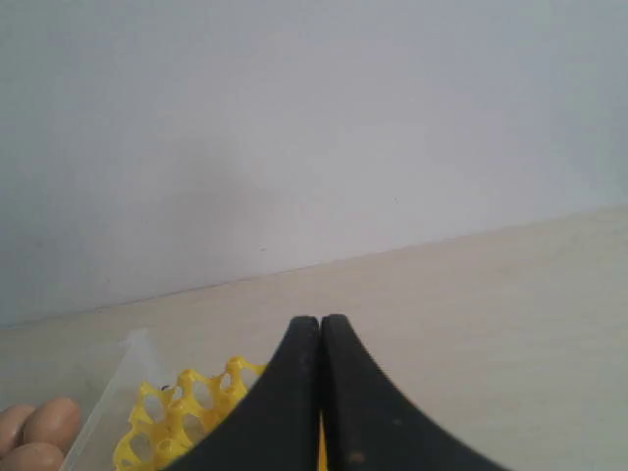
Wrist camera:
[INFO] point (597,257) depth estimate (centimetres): 59.3
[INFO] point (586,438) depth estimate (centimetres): 35.9
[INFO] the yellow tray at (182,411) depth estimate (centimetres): 41.3
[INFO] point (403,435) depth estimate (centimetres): 6.9
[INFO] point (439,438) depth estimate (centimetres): 6.8
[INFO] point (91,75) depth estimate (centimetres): 63.9
